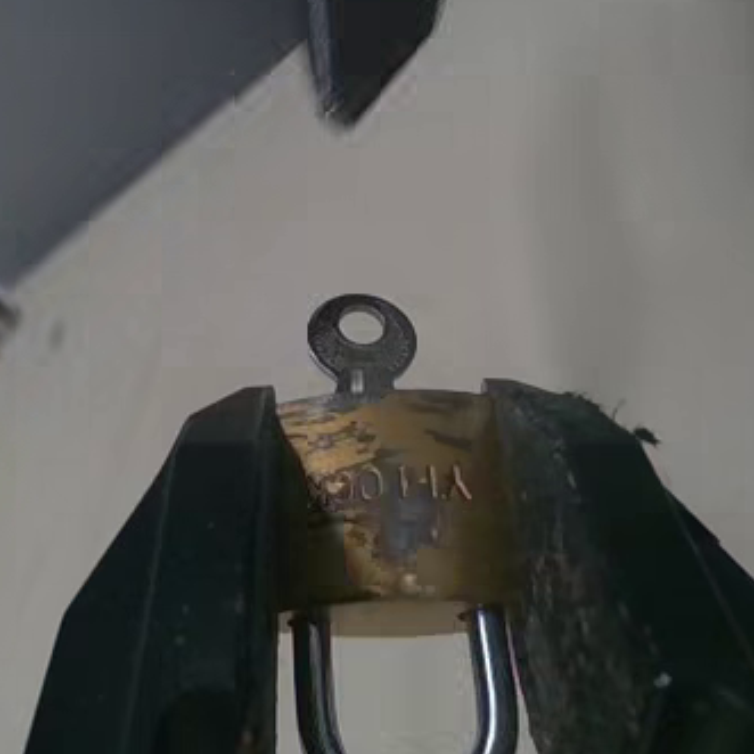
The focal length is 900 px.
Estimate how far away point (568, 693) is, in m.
0.071
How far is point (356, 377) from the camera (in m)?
0.113
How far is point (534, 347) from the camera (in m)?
0.249
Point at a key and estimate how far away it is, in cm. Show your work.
Position in the image: (358, 340)
Opposite edges: (308, 345), (415, 345)
Span in pixels = 415 - 308 = 107 px
True span ≈ 1.4 cm
Distance from the camera = focal length × true span / span in pixels = 900 × 1.4 / 107 = 11.8 cm
